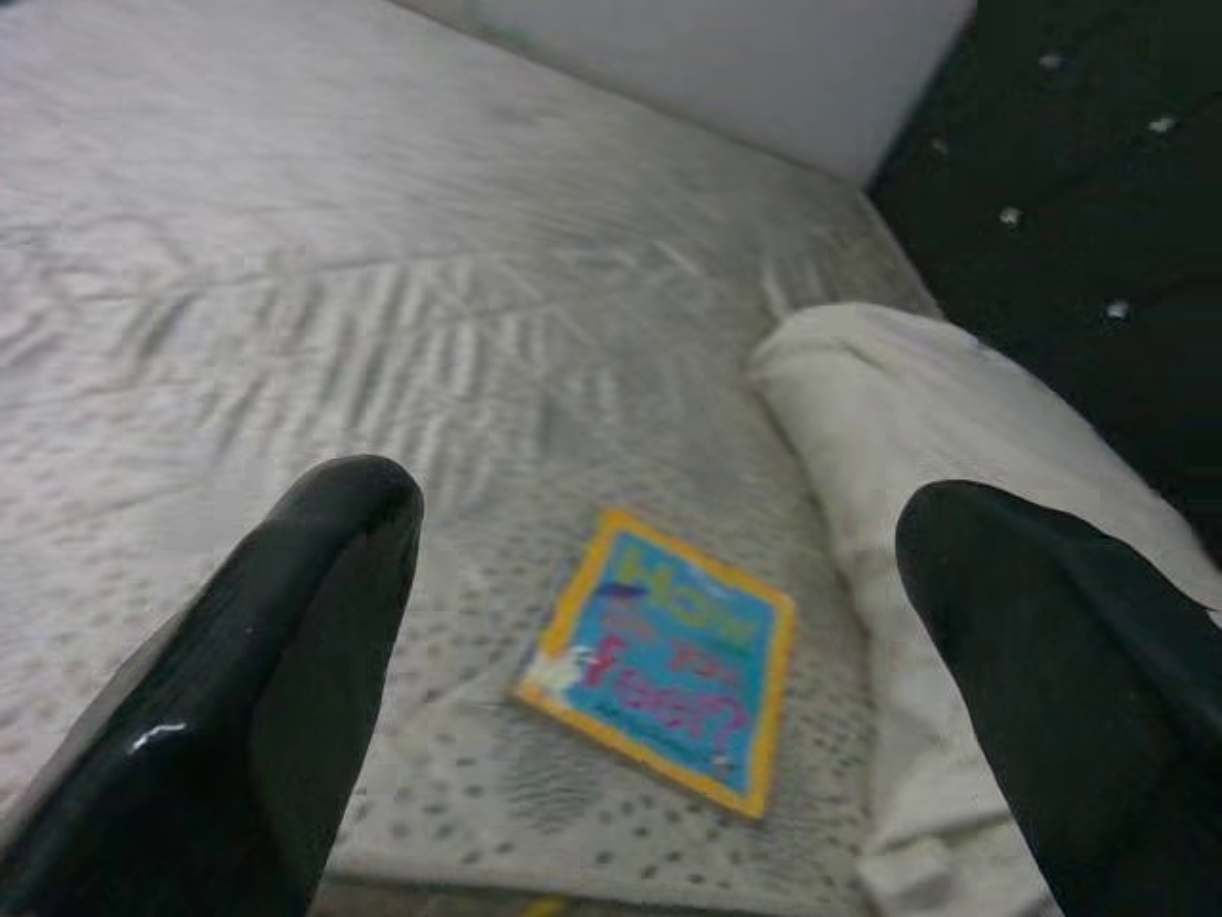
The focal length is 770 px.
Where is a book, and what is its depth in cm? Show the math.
Position in the image: (659, 660)
Edge pixels: (560, 602), (780, 712)
Apparent size = sqrt((780 - 560)**2 + (712 - 602)**2) = 246 px
Real size ~ 17.3 cm
Depth = focal length * real size / apparent size = 770 * 17.3 / 246 = 54.2 cm
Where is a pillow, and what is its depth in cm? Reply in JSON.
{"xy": [888, 400], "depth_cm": 67.5}
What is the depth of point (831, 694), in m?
0.576
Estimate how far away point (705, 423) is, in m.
0.771
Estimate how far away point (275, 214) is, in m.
0.744
